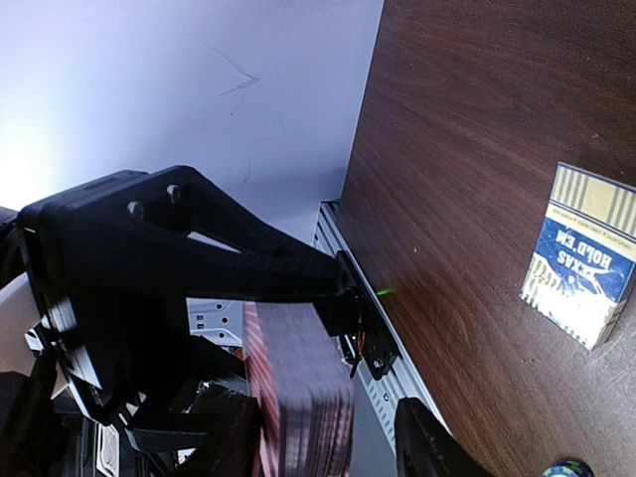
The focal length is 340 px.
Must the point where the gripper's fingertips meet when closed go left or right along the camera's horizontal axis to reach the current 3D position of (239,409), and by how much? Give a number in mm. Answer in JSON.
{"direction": "left", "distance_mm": 22}

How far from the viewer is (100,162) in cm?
44.6

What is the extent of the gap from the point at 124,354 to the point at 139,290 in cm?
4.8

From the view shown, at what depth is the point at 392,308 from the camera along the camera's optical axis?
1.279ft

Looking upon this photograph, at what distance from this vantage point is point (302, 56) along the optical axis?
17.15 inches

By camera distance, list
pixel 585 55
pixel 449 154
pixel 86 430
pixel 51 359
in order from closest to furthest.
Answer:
pixel 51 359, pixel 585 55, pixel 449 154, pixel 86 430

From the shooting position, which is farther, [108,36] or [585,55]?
[108,36]

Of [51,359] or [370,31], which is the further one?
[370,31]

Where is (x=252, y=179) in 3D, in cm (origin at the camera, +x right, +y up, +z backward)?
(-11.5, 9.4, -54.4)

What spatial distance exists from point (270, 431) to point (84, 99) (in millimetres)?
519

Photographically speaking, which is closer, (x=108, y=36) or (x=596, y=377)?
(x=596, y=377)

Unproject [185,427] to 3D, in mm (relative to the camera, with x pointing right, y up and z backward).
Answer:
(-54, -75, -109)

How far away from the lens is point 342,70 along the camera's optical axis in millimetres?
459

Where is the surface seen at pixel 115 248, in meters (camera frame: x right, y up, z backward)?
(-0.055, -0.003, -0.077)

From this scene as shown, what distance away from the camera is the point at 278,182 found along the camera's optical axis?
1.838 feet

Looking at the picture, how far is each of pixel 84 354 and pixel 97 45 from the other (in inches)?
17.93

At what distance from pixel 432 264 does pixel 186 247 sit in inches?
10.76

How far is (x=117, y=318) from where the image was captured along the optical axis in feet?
0.338

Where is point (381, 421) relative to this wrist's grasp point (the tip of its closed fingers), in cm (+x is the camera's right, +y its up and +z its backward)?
(7.7, -19.5, -31.1)

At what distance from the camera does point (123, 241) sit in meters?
0.077

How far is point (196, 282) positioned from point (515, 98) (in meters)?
0.241

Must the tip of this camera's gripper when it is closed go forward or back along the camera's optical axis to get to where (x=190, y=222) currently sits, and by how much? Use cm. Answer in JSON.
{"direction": "forward", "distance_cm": 2.7}

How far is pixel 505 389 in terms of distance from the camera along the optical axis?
220 mm

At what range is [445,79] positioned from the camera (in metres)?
0.278

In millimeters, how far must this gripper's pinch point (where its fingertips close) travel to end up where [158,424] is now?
71

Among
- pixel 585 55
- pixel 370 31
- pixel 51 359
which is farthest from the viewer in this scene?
pixel 370 31

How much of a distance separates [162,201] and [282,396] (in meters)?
0.075
